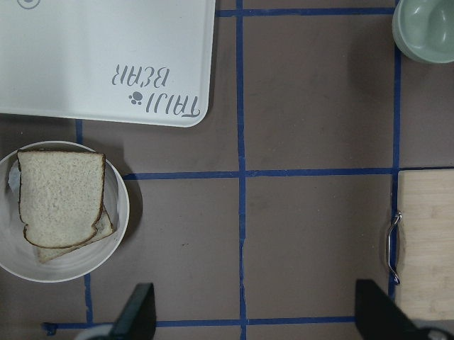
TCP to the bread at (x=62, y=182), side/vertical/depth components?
245mm to the left, 7mm up, 302mm forward.
